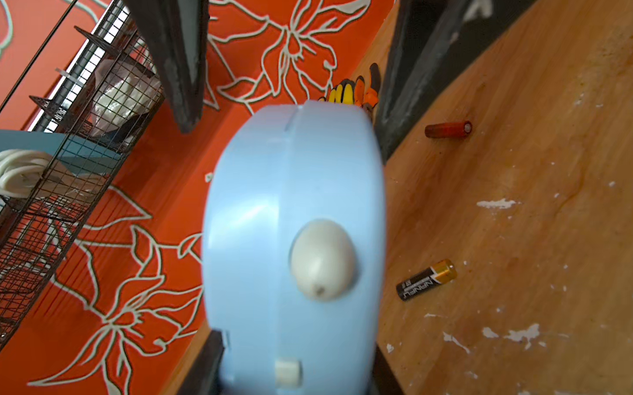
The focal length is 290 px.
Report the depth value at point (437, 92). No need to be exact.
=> roughly 0.07 metres
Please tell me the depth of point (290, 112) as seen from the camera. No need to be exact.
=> roughly 0.08 metres
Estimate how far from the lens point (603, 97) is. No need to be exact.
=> roughly 0.21 metres
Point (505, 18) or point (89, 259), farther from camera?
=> point (89, 259)
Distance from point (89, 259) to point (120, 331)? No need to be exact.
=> roughly 0.14 metres
